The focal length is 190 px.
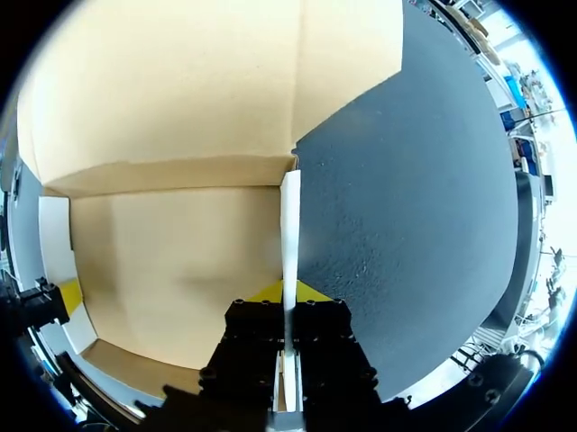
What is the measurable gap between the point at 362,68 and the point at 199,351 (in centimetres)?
25.2

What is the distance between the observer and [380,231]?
0.115 metres

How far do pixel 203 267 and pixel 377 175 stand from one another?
123 millimetres

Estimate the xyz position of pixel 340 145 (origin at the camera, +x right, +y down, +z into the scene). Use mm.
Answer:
(31, -44, 110)

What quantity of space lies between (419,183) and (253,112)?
0.127 metres

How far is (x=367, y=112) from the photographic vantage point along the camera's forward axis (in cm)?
11.3

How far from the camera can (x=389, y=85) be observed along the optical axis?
0.380 ft

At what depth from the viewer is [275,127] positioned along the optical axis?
0.338 feet

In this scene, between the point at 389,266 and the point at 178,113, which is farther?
the point at 389,266

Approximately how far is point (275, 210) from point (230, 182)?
0.030 m

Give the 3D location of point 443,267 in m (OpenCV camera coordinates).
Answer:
(0.137, 0.046, 0.126)

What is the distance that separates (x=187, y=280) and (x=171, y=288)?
0.049 feet

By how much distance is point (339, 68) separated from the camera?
0.110m

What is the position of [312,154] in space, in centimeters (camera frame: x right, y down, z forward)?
(1.3, -3.7, 10.8)

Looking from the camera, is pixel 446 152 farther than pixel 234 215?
Yes

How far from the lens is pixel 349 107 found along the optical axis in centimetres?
11.1

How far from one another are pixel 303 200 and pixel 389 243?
67 mm

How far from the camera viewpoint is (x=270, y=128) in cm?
10.2

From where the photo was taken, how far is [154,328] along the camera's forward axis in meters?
0.095

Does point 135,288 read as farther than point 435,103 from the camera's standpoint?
No

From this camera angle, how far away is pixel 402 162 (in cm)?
11.7
